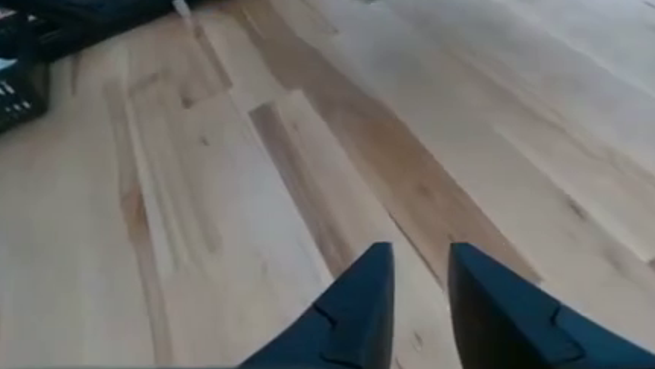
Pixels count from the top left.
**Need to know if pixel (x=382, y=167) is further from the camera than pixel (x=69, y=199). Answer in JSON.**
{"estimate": false}

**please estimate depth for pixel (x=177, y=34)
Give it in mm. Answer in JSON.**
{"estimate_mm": 494}

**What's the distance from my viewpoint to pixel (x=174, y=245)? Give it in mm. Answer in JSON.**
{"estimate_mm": 312}

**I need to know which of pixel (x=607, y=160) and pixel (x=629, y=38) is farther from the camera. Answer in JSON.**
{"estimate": "pixel (x=629, y=38)"}

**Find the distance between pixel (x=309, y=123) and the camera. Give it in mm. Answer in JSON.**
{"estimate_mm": 354}

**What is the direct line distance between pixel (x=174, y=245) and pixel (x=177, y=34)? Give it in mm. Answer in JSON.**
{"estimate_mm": 263}

